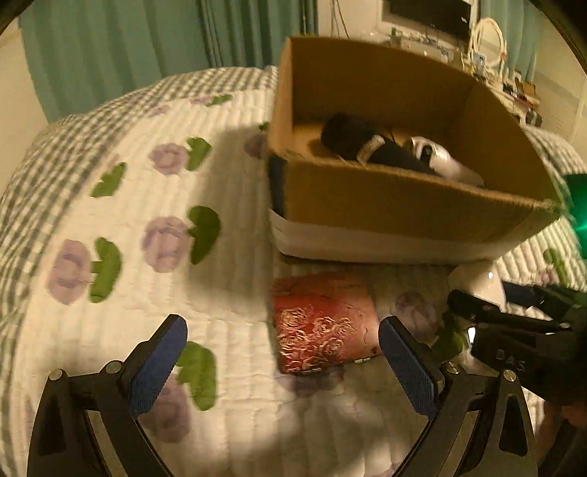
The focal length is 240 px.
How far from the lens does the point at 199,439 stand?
8.5 cm

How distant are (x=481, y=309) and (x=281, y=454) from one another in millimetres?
149

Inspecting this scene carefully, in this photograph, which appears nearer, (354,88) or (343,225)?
(343,225)

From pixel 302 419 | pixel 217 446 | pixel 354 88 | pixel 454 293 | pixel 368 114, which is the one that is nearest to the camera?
pixel 217 446

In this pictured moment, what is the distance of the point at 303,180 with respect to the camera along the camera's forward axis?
3.58 inches

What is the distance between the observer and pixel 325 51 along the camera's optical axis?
0.173 meters

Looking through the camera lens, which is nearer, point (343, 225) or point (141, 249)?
point (343, 225)

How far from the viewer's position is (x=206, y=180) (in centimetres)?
19.6

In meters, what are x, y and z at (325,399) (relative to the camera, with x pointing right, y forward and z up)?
(0.021, 0.118, -0.096)

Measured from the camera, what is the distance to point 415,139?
0.592ft

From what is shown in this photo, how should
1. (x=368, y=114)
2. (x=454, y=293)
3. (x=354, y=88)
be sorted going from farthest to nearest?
(x=368, y=114)
(x=354, y=88)
(x=454, y=293)

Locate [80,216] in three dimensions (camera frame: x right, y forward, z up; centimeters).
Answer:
(-16.4, 12.7, 2.0)

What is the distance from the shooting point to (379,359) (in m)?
0.137

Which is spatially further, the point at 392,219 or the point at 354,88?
the point at 354,88

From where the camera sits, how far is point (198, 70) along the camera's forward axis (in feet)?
4.493

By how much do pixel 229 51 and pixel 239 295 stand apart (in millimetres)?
2122

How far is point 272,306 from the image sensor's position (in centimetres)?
15.6

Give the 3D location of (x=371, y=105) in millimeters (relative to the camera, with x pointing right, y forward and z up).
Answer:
(89, 228, 151)

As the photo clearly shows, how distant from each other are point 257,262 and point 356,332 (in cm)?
8.5

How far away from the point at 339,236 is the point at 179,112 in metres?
0.268

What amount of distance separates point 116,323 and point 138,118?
258 mm

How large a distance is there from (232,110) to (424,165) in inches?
9.08

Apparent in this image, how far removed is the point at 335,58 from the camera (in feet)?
0.591
